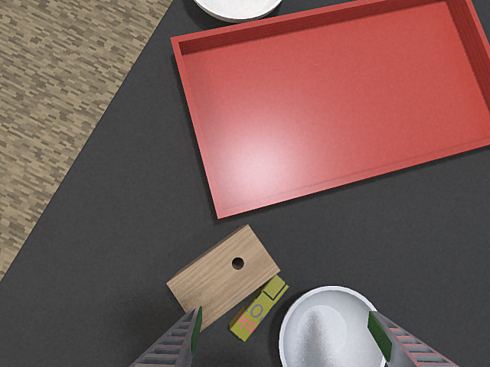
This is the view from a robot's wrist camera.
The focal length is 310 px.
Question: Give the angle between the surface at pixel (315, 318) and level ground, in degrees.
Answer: Around 0 degrees

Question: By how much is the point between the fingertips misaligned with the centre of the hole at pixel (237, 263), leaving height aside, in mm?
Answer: Around 37 mm

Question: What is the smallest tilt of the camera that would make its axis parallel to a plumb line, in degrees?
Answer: Around 10 degrees

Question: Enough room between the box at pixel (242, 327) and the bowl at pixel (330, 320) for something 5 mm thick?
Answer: Yep

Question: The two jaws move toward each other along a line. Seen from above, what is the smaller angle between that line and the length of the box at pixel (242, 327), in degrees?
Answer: Around 50 degrees

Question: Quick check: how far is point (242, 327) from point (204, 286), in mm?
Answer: Around 63 mm

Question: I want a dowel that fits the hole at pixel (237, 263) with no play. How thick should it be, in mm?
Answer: Around 8 mm

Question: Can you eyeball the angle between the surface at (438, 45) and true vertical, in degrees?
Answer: Around 90 degrees

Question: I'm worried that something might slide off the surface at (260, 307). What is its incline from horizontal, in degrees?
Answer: Around 0 degrees

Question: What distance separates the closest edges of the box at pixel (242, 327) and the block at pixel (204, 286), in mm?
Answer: Around 9 mm

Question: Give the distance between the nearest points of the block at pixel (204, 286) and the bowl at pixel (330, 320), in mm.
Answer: Around 31 mm

